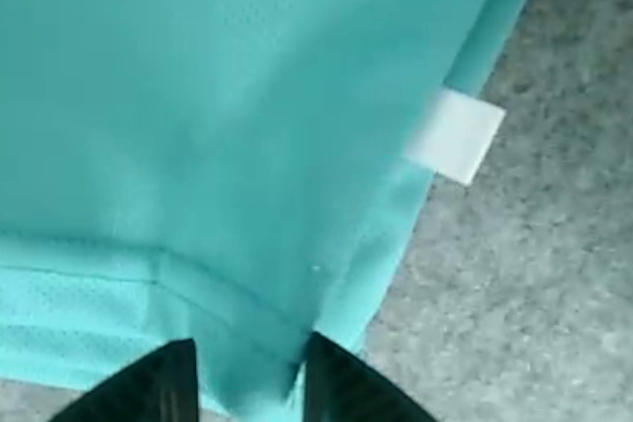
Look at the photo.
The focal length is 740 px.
Prompt: Do you know how wide the white tag near 453,139 is? Measure in cm.
Response: 1.3 cm

